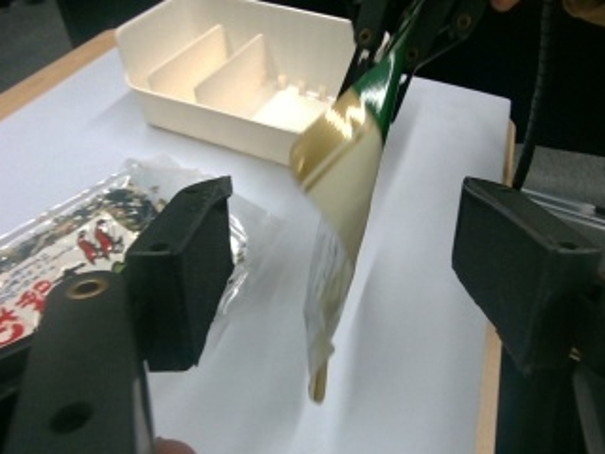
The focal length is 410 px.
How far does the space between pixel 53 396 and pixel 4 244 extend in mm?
328

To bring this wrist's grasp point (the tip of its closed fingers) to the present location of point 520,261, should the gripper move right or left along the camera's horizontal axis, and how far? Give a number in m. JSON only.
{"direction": "right", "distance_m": 0.035}

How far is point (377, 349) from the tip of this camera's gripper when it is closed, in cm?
19.9

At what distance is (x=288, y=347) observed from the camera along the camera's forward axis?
279 millimetres

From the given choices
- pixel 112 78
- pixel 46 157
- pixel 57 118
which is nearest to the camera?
pixel 46 157

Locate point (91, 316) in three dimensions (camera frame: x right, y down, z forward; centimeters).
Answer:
(-3.4, 1.4, 6.7)

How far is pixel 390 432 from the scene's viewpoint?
0.808 feet

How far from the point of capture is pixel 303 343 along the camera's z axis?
0.282 meters

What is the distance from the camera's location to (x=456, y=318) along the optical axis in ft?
0.975

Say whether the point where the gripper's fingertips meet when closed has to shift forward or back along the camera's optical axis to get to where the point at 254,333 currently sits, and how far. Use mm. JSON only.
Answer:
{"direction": "forward", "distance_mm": 179}

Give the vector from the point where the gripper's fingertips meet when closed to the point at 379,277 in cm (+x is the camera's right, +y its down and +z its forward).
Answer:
(5.1, 4.4, 21.1)

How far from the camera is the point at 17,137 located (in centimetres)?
42.2

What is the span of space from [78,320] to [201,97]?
0.353 m

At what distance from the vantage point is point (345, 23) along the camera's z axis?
404 millimetres

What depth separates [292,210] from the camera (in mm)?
363

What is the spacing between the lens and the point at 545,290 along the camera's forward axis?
0.074 meters

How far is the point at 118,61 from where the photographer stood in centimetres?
53.0

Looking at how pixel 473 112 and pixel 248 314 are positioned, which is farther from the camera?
pixel 473 112

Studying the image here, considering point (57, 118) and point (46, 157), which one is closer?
point (46, 157)

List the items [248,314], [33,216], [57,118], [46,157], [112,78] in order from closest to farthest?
[248,314] → [33,216] → [46,157] → [57,118] → [112,78]

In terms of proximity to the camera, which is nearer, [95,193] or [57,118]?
[95,193]

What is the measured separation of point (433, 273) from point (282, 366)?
0.140m

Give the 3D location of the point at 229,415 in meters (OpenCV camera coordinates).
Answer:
(-0.044, 0.114, 0.250)

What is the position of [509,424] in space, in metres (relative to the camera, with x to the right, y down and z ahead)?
(0.153, 0.146, 0.295)

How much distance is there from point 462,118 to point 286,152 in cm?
22.5

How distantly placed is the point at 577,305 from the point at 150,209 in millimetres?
320

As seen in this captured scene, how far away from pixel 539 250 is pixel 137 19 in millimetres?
419
